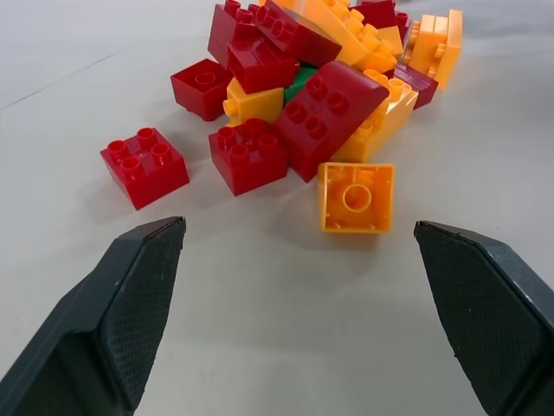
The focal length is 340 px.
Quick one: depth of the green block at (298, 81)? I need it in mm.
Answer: Approximately 182 millimeters.
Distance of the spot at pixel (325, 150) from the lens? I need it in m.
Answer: It's 0.167 meters away.
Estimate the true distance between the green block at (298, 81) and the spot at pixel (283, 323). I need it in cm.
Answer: Approximately 12.4 centimeters.
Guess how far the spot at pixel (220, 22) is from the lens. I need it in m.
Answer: Estimated at 0.201 meters.
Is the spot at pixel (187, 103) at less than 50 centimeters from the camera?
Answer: yes
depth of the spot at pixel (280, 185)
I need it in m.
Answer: 0.181 meters, roughly.
